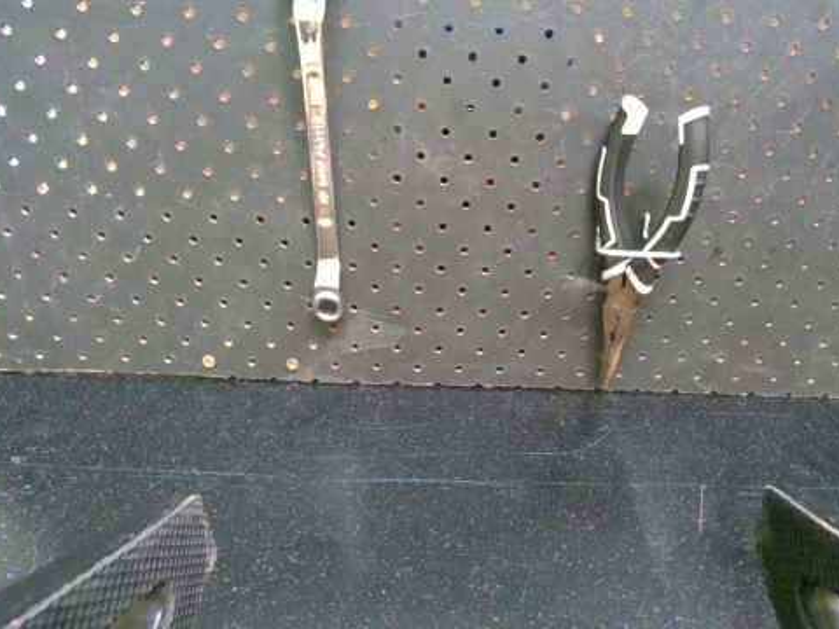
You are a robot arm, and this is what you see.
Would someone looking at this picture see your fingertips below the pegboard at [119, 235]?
Yes.
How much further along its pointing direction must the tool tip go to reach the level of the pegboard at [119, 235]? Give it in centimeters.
The fingertips would draw even with the pegboard at [119, 235] after a forward move of 22.5 cm.
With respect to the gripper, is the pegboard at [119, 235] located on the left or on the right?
With the gripper as reference, the pegboard at [119, 235] sits to the left.
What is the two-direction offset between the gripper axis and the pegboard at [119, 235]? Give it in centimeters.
To center the pegboard at [119, 235] on the tool axis, the gripper moves 21.6 cm left and 2.8 cm down.
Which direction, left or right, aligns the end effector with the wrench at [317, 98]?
To reach the wrench at [317, 98], the hand has to go left.
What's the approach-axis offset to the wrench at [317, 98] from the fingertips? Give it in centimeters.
In the pointing direction, the distance still to close between the jaws and the wrench at [317, 98] is 22.8 cm.
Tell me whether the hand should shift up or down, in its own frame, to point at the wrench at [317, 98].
In gripper coordinates, pointing straight at the wrench at [317, 98] requires the gripper to move up.
